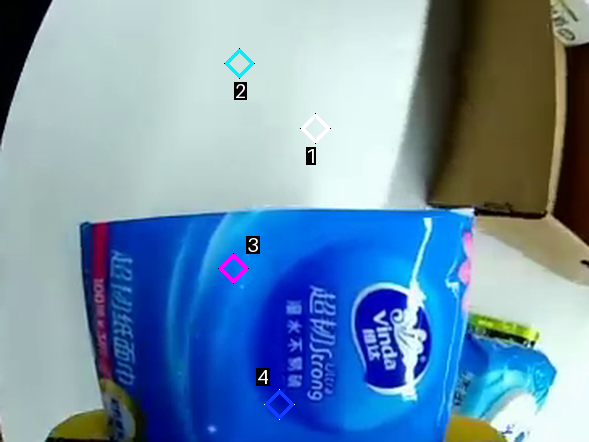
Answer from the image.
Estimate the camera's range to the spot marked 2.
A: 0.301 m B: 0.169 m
B: 0.169 m

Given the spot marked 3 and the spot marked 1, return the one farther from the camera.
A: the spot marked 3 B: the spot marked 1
B: the spot marked 1

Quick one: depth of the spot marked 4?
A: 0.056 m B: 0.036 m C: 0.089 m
A: 0.056 m

